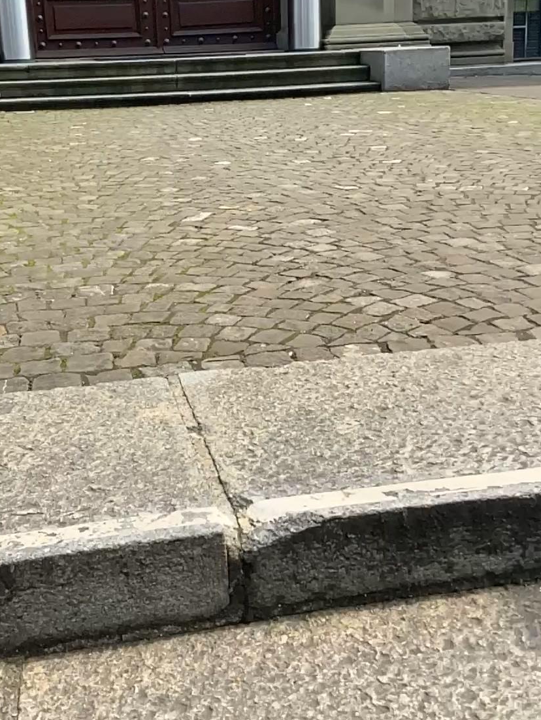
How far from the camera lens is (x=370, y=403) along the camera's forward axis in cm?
199

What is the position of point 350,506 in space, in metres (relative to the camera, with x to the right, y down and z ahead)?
(0.12, 0.21, 1.55)

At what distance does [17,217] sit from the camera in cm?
401

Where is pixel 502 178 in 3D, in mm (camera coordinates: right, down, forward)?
(977, -766, 4379)

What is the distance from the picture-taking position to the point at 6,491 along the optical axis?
167cm

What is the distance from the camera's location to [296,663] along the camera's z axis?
4.74ft

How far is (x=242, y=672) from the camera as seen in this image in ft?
4.68

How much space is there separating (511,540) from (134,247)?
2.13m

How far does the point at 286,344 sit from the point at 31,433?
2.24 ft

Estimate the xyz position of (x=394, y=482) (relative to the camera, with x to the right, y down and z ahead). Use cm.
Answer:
(19, 19, 164)

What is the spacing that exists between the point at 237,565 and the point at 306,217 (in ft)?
8.06

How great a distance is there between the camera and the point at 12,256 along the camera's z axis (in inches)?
132

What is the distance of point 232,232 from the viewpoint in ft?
11.8

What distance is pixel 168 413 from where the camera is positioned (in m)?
1.96

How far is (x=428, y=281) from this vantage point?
289 centimetres
